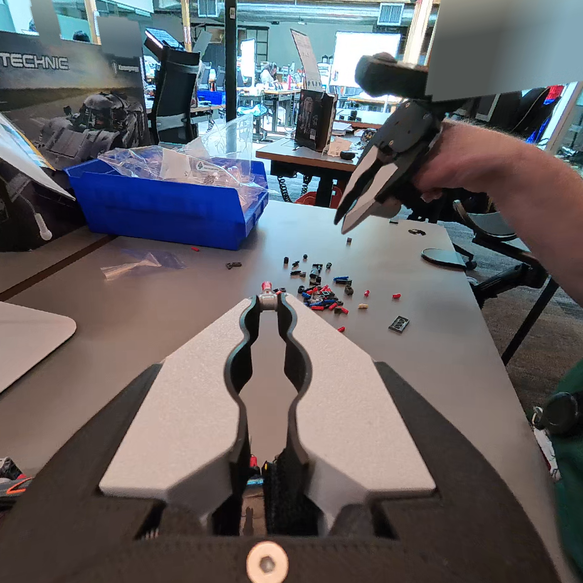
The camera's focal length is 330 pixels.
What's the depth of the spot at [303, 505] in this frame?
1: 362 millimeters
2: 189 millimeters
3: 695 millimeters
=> 2: 189 millimeters
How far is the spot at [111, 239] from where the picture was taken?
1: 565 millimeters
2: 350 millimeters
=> 1: 565 millimeters
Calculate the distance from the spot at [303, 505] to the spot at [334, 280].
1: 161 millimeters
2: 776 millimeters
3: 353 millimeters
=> 3: 353 millimeters
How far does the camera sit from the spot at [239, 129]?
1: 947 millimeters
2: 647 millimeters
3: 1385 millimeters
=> 2: 647 millimeters
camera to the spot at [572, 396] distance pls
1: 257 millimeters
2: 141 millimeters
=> 1: 257 millimeters
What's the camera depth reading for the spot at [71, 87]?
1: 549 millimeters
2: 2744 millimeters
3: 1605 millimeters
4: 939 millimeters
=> 1: 549 millimeters
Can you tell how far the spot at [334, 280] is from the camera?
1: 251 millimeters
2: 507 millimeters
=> 2: 507 millimeters
